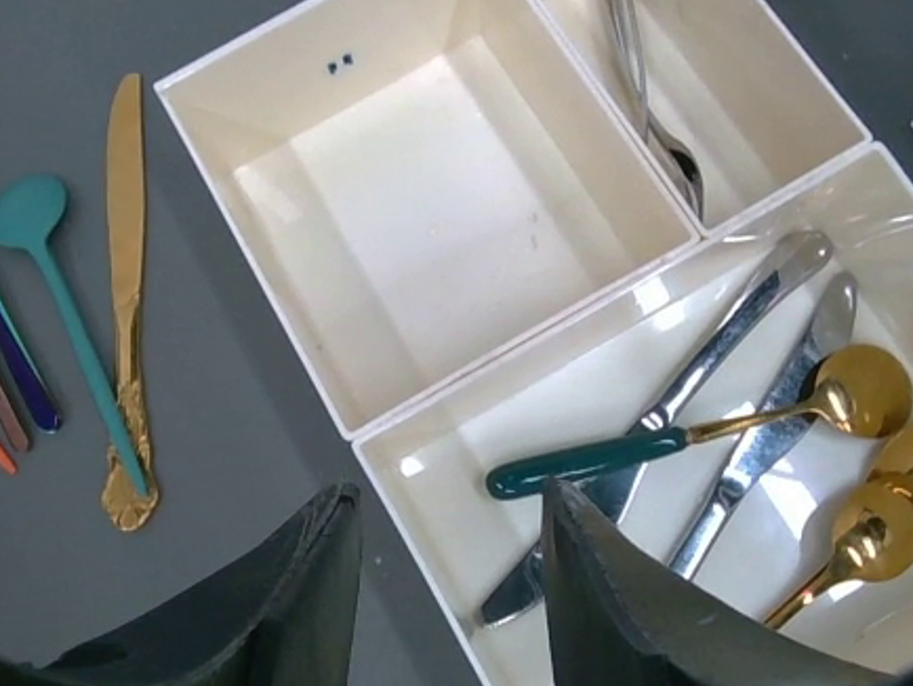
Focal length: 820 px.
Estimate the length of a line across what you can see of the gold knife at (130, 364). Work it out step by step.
True size ≈ 22.9 cm
Opposite edges: (130, 74), (130, 531)
Size in the image = 531 − 74 = 457 px
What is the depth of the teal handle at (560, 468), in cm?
33.8
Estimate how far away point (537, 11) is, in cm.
32.5
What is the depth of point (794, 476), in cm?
34.5
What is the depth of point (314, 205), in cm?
38.8
